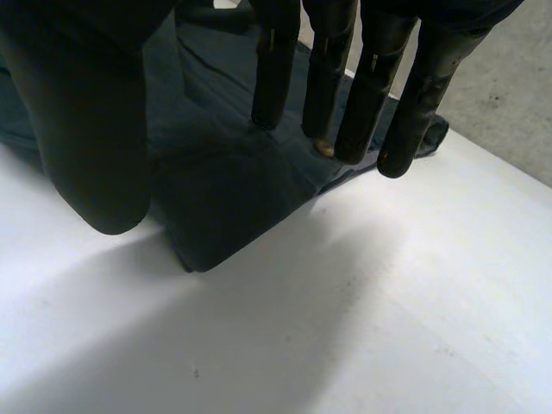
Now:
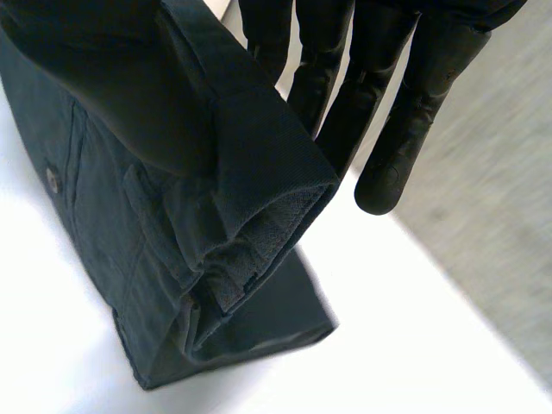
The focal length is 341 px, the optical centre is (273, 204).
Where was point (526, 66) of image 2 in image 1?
out of view
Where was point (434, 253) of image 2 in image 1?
[498, 148]
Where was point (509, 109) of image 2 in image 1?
out of view
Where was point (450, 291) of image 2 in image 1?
[533, 181]
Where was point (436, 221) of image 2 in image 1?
[493, 110]
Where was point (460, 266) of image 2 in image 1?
[534, 152]
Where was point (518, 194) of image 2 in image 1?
out of view
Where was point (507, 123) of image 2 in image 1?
out of view
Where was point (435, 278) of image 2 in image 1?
[511, 170]
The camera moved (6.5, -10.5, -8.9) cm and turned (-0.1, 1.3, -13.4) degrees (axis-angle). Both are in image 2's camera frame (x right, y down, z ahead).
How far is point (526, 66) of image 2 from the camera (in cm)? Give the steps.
Match in image 1: out of view, so can't triangulate
Depth by eye ≈ 55.6 cm
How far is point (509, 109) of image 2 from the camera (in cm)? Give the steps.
Match in image 1: out of view, so can't triangulate
Depth by eye ≈ 57.7 cm
